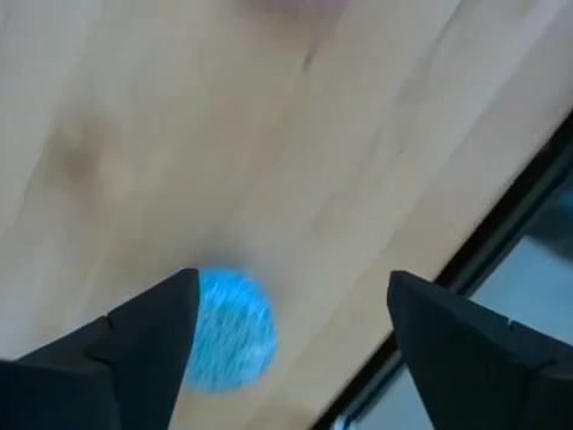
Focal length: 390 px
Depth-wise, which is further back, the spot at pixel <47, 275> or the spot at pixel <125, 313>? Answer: the spot at pixel <47, 275>
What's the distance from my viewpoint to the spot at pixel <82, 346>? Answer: 6.0cm
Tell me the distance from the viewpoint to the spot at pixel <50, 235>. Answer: 19.1cm
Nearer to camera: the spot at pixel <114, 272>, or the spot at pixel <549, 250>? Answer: the spot at pixel <114, 272>
